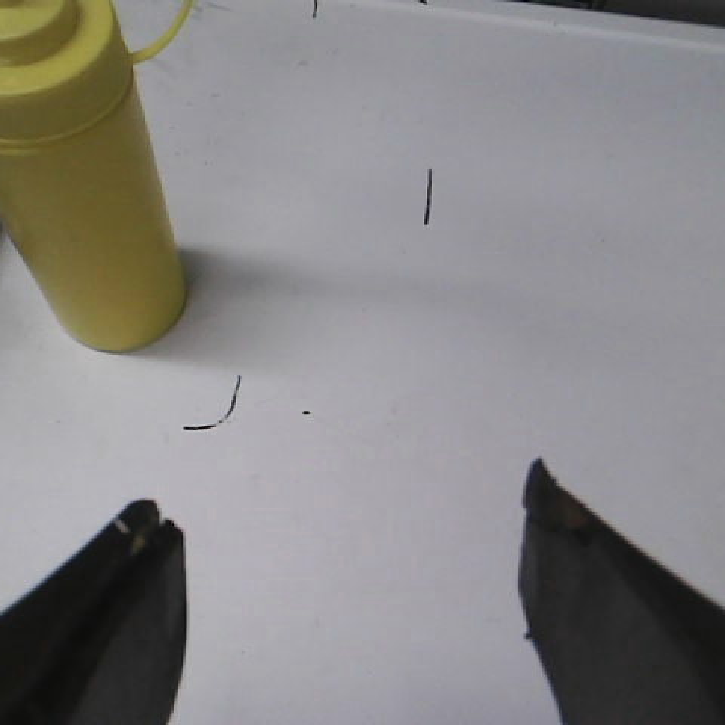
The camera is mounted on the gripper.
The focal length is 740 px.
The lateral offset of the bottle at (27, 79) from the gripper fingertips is 9.3 cm left.
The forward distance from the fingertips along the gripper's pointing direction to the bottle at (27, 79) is 13.3 cm.
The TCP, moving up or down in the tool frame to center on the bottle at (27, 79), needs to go 6.7 cm up.
